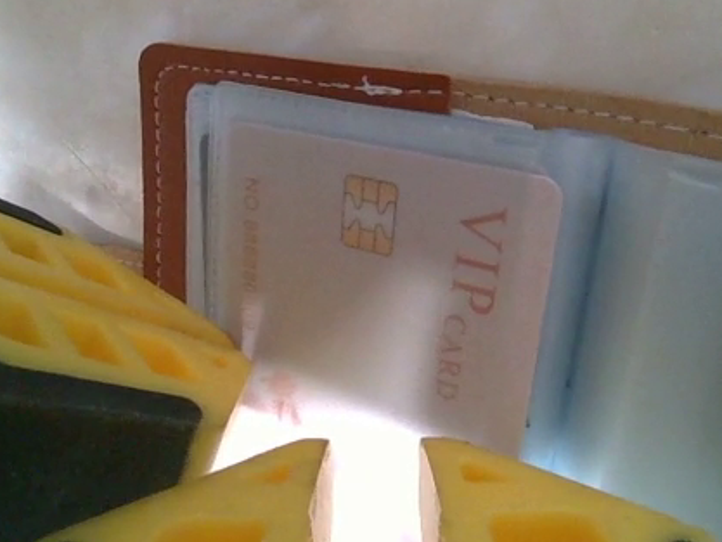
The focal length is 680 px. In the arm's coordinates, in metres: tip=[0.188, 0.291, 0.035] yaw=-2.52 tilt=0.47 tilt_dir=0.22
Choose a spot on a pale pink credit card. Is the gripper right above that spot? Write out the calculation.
Pale pink credit card: pixel (392, 293)
Spot straight below the gripper: (416, 417)
Error right in the image ≈ -0.004 m
Error up in the image ≈ 0.020 m
Image right, in the arm's axes = (cos(yaw), sin(yaw)) = (cos(-2.52), sin(-2.52)) = (-0.813, -0.582)
Image up, in the arm's axes = (-sin(yaw), cos(yaw)) = (0.582, -0.813)
Move = error right × image right + error up × image up = -0.004 × (-0.813, -0.582) + 0.020 × (0.582, -0.813) = (0.015, -0.014) m
Goal = tip + move = (0.188, 0.291) + (0.015, -0.014) = (0.203, 0.277) m
Distance to move = √(0.015² + (-0.014)²) = 0.021 m
Lined up (within 0.02 m)? 0.021 ≥ 0.02, so no
